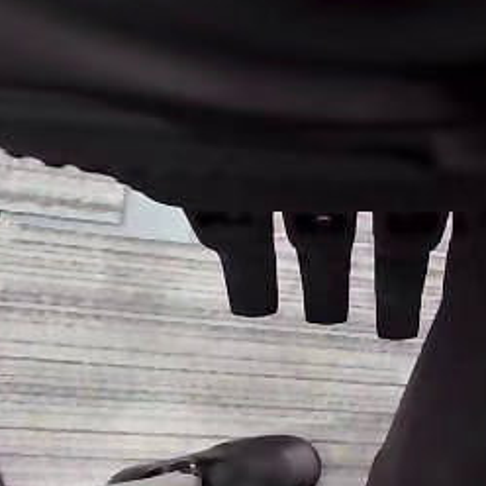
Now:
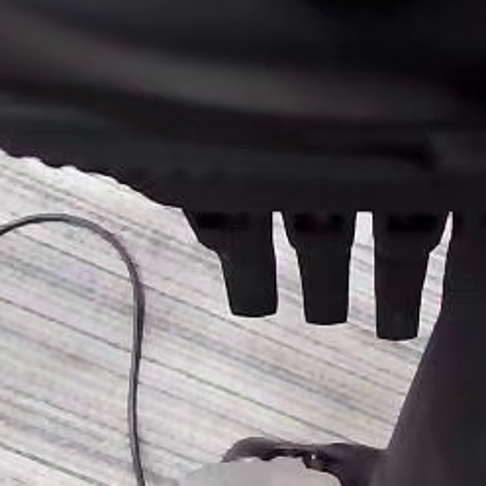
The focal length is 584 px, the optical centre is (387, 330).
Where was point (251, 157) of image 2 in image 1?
on the gripper
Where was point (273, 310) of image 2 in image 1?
on the gripper
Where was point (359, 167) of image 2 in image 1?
on the gripper
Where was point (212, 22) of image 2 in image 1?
on the gripper
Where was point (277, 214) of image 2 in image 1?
on the gripper
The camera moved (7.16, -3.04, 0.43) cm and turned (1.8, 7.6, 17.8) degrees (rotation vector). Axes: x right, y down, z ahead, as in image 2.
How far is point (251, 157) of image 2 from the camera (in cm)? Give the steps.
Same point in image 1: it moves with the camera, so can't triangulate
Depth: about 6.0 cm
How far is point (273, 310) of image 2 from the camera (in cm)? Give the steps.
Same point in image 1: it moves with the camera, so can't triangulate
Depth: about 6.9 cm
